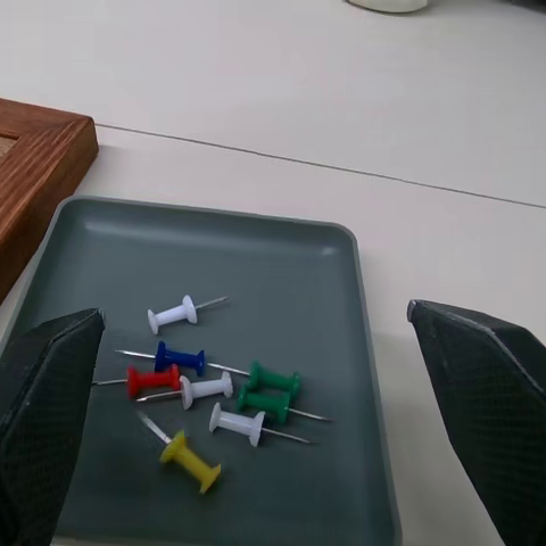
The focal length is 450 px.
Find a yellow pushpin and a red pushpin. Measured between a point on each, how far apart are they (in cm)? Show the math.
Yellow pushpin: pixel (176, 452), depth ≈ 11.1 cm
Red pushpin: pixel (168, 378), depth ≈ 12.6 cm
Difference across the image ≈ 1.5 cm
Depth difference = 12.6 − 11.1 = 1.5 cm
Straight-line distance = √(difference across the image² + depth difference²) = √(1.5² + 1.5²) = 2.1 cm
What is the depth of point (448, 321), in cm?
8.6
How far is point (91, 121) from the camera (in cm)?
17.8
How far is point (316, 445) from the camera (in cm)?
11.8
